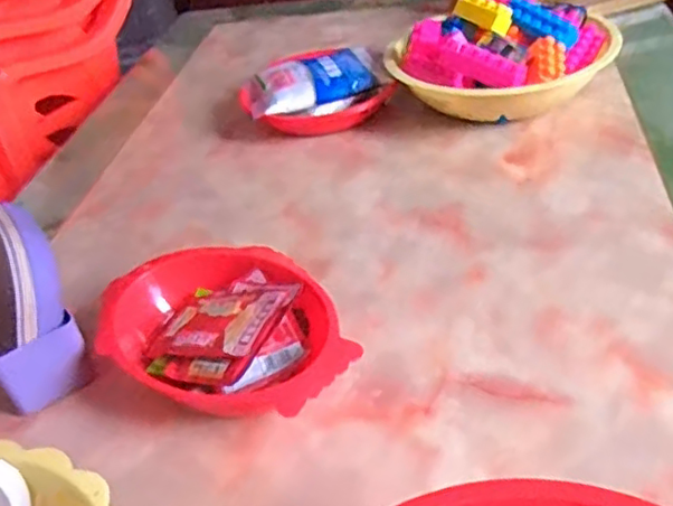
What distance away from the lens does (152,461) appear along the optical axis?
468 millimetres

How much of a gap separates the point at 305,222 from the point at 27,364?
284 mm

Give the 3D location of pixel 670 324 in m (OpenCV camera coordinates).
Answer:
(0.237, 0.050, 0.492)

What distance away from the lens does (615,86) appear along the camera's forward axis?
2.540 feet

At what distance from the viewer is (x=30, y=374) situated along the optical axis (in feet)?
1.66

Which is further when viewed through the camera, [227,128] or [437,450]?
[227,128]

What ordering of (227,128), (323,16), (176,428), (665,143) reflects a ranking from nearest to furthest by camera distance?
(176,428)
(665,143)
(227,128)
(323,16)

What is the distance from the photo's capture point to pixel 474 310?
1.764 ft

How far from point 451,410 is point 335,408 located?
79 mm

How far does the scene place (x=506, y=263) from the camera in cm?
57.5

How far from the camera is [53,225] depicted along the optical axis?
2.481 feet

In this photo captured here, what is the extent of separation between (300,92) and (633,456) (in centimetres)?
53.7

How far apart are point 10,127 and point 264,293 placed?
89.1 centimetres

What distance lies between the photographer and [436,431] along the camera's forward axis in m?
0.46

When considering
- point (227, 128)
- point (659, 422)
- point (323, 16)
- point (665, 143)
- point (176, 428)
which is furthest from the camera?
point (323, 16)

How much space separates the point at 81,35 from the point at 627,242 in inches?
42.04

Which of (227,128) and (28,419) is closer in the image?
(28,419)

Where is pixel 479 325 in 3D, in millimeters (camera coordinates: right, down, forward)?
(108, 55, 525)

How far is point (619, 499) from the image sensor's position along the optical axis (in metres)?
0.31

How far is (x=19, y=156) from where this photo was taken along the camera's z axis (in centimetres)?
126.1

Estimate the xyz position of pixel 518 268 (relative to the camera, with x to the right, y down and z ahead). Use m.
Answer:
(0.149, 0.012, 0.568)

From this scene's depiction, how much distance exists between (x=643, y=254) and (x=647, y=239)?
0.02 meters

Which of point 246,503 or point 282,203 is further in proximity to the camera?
point 282,203
